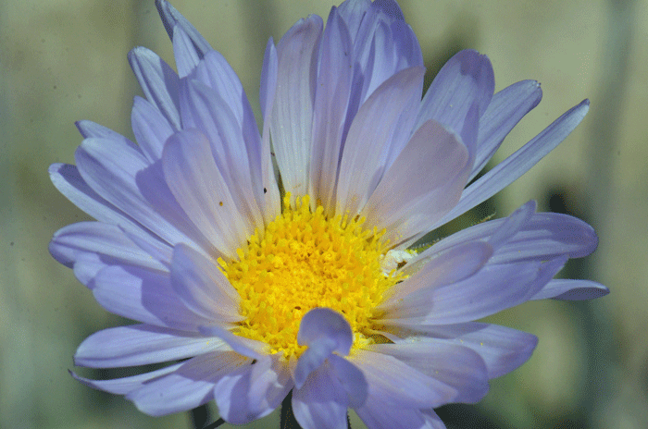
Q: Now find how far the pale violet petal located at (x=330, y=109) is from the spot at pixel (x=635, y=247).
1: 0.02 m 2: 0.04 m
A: 2: 0.04 m
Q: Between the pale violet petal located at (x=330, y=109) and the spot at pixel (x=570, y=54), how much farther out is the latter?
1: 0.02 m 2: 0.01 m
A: 1: 0.02 m
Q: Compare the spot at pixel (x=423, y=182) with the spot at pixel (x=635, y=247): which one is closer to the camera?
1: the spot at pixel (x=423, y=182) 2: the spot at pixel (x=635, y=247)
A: 1: the spot at pixel (x=423, y=182)
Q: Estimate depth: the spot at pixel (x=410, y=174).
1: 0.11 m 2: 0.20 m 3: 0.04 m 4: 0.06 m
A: 4: 0.06 m
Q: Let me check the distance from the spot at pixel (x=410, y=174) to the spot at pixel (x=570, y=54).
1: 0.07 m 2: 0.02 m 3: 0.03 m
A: 3: 0.03 m
